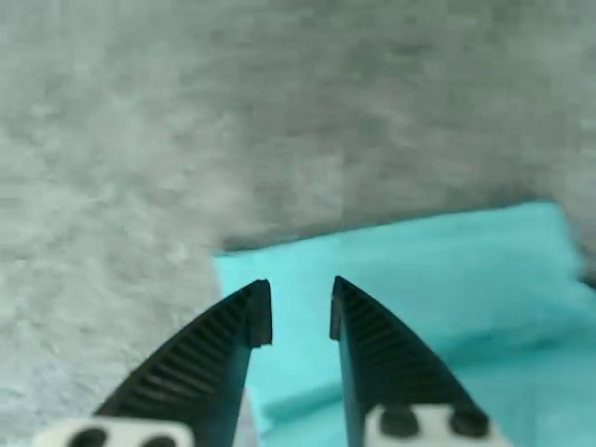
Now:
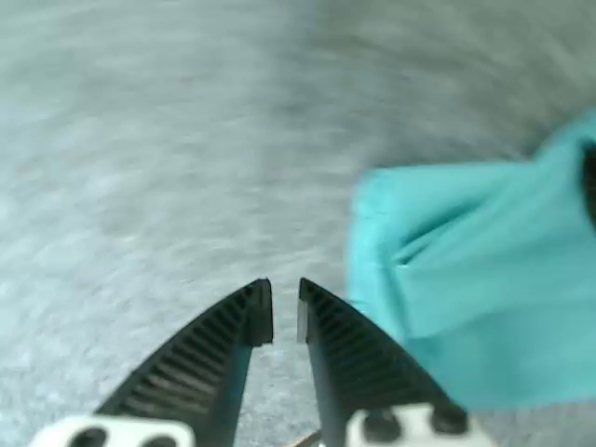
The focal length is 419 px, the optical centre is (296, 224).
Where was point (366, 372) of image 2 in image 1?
on the gripper
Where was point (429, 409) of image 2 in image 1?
on the gripper
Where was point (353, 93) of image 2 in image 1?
hidden
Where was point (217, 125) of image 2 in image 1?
hidden
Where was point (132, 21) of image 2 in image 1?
out of view
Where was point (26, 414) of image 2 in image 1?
out of view
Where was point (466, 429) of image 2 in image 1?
on the gripper
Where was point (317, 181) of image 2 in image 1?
hidden
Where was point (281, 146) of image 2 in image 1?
hidden
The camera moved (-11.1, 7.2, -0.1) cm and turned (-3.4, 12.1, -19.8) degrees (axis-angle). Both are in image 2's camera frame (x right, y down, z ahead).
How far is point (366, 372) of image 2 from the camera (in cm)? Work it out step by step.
Same point in image 1: it moves with the camera, so can't triangulate
Estimated depth ≈ 9.3 cm
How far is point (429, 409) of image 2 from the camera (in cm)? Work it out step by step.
Same point in image 1: it moves with the camera, so can't triangulate
Estimated depth ≈ 7.8 cm
